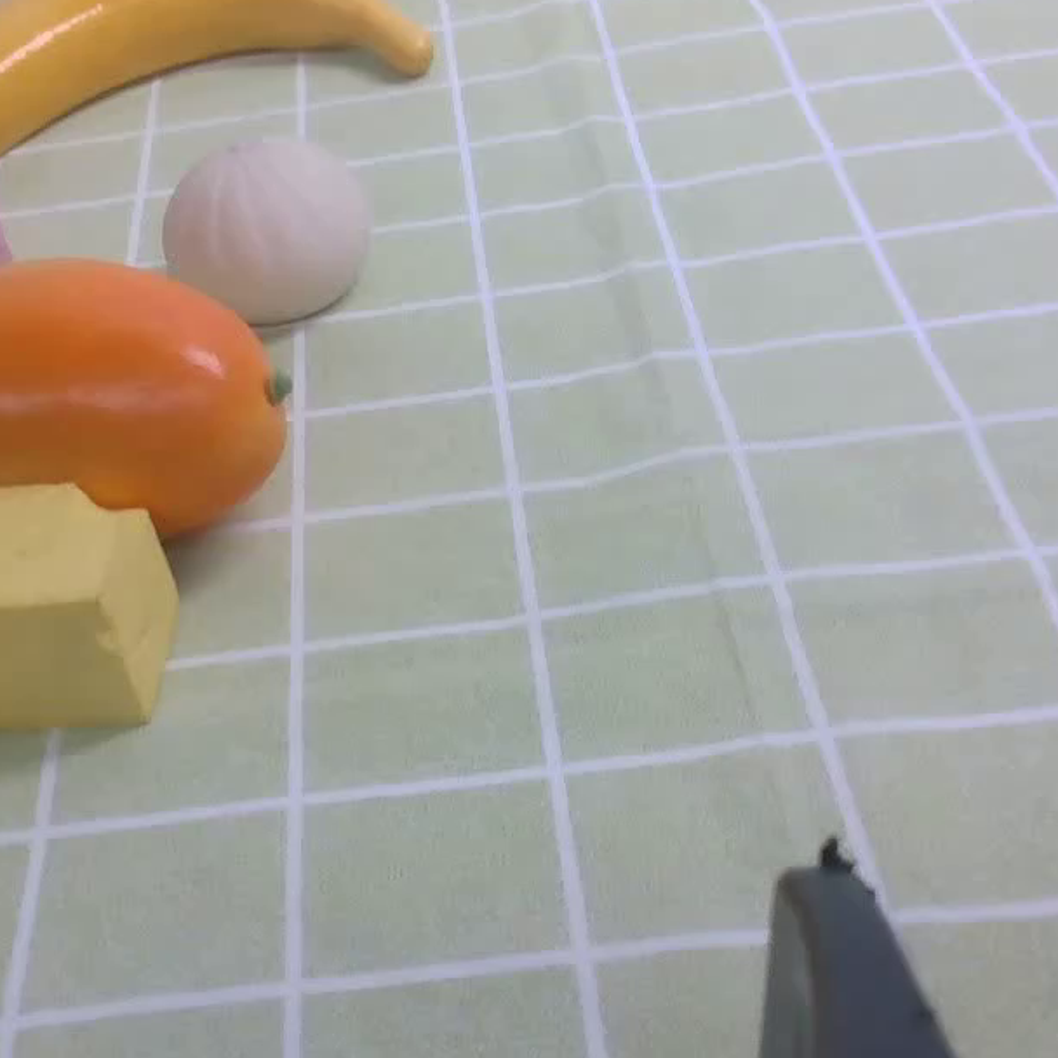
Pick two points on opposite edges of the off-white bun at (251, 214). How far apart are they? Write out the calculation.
True span ≈ 5.1 cm
Opposite edges: (186, 175), (356, 278)
Span in the image = sqrt((356 - 186)^2 + (278 - 175)^2) = 199 px
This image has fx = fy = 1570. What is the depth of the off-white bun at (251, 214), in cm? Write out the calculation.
Depth = focal length * true span / span in the image = 1570 * 5.1 / 199 = 40.2 cm
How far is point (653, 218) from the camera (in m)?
0.426
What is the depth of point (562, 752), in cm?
30.0
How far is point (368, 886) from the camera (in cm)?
28.5
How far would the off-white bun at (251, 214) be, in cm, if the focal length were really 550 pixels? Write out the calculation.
Depth = focal length * true span / span in the image = 550 * 5.1 / 199 = 14.1 cm
